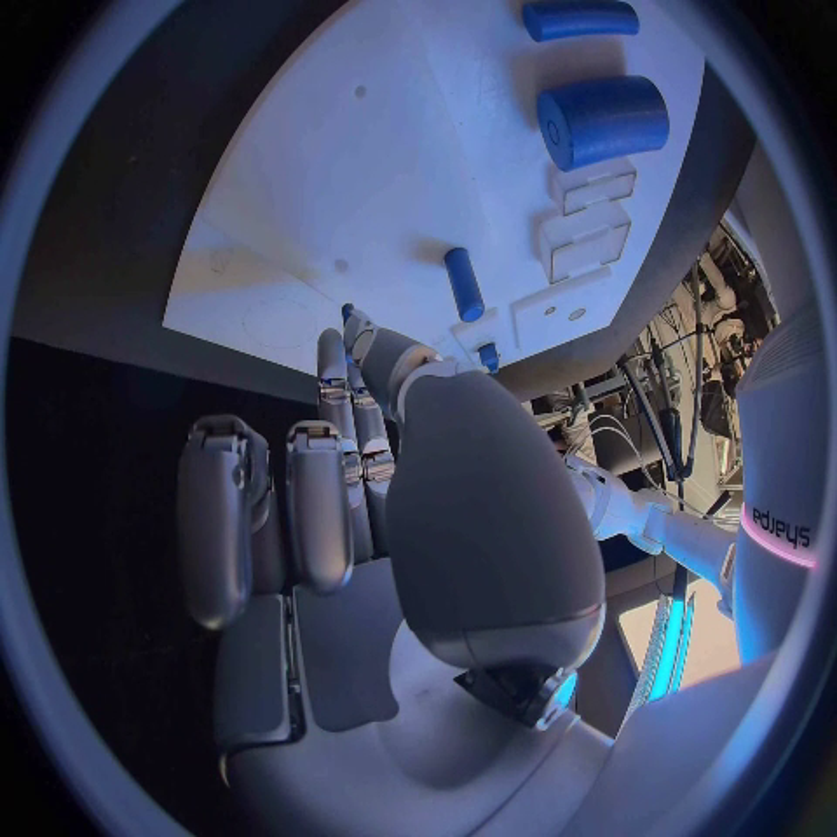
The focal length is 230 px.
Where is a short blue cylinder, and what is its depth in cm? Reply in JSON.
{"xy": [462, 283], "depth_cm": 12.6}
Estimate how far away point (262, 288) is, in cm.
13.2
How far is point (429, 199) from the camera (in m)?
0.11
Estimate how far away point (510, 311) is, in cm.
22.1
